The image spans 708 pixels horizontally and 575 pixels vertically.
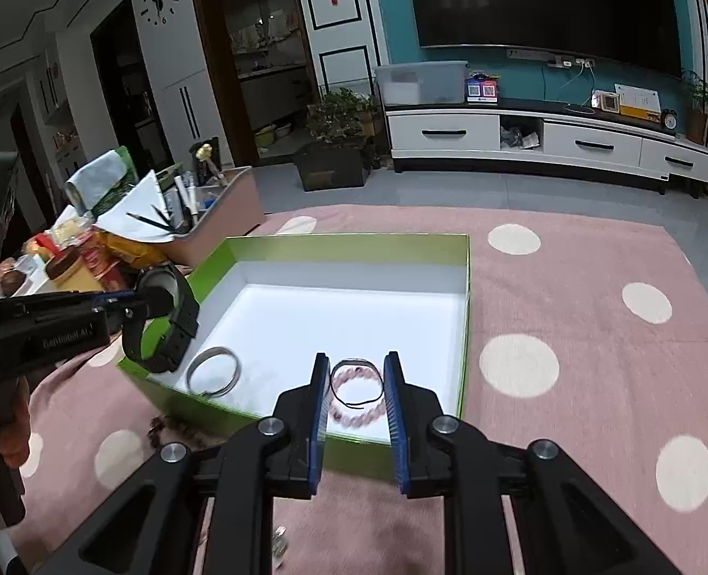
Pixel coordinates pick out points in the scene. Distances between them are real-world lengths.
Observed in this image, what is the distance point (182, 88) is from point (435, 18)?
2.10 m

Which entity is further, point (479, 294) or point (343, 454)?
point (479, 294)

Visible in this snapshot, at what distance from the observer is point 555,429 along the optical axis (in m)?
0.20

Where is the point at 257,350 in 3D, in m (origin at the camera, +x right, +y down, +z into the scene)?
(-0.098, 0.064, 0.321)

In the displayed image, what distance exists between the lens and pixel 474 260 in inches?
14.74

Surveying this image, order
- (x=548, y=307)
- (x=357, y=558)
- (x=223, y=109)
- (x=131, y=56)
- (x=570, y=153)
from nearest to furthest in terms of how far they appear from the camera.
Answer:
(x=357, y=558) < (x=548, y=307) < (x=570, y=153) < (x=223, y=109) < (x=131, y=56)

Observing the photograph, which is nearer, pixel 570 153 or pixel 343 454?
pixel 343 454

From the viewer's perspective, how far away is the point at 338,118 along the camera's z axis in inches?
69.26

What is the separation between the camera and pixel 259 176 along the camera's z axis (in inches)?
89.72

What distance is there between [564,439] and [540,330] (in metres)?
0.11

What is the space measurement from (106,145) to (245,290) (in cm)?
378.4

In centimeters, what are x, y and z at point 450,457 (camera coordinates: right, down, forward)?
(2.1, 3.8, 6.5)

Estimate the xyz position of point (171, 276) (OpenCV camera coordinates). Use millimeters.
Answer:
(-121, -7, 196)

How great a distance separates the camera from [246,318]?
36.2 centimetres

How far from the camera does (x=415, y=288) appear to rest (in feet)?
1.12

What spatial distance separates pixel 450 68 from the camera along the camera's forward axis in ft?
4.33

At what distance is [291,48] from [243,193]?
12.556ft

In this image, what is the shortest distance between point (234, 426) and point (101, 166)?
0.61 m

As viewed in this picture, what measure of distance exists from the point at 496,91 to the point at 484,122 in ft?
0.67

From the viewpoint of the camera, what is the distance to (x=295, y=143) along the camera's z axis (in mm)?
2892

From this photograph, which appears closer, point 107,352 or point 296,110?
point 107,352

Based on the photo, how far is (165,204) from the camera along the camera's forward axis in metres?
0.48

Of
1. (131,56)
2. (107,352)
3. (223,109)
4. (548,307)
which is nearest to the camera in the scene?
(548,307)
